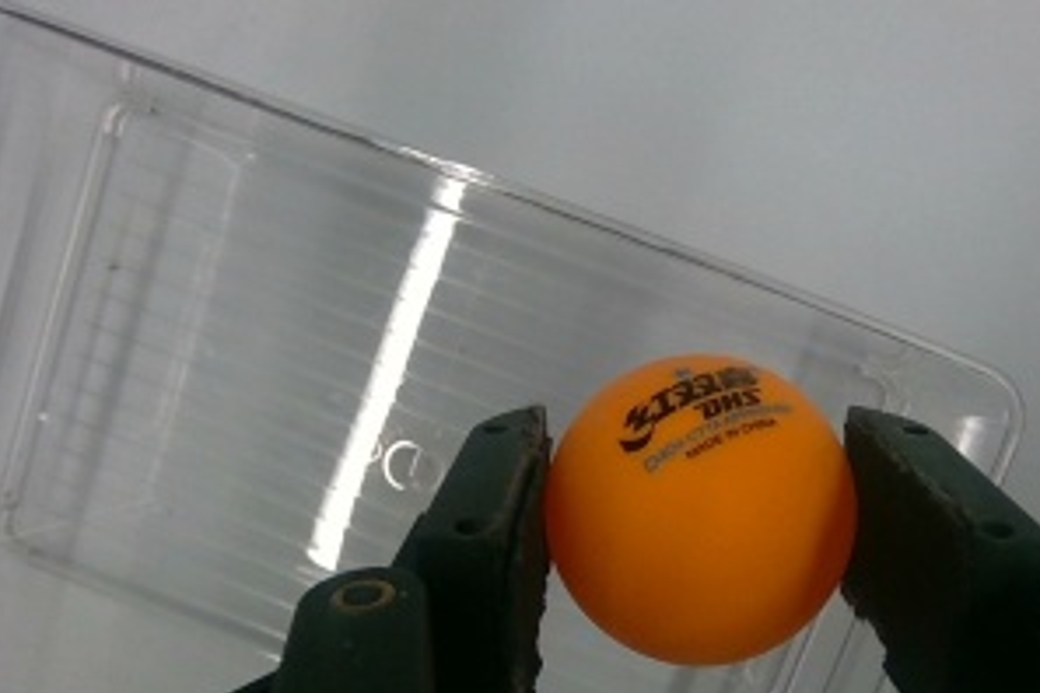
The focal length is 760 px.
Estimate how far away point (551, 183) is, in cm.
22.9
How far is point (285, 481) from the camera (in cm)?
24.4
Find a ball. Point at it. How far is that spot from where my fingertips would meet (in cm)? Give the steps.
Where the fingertips would meet: pixel (695, 470), depth ≈ 11.4 cm
Ball: pixel (698, 498), depth ≈ 7.6 cm
Ahead = object depth - fingertip depth = 7.6 - 11.4 = -3.8 cm
Right of the fingertips ≈ -0.3 cm
Down from the fingertips ≈ 0.0 cm
Distance = √(ahead² + right² + down²) = √((-3.8)² + (-0.3)² + 0.0²) = 3.8 cm
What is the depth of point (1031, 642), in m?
0.069
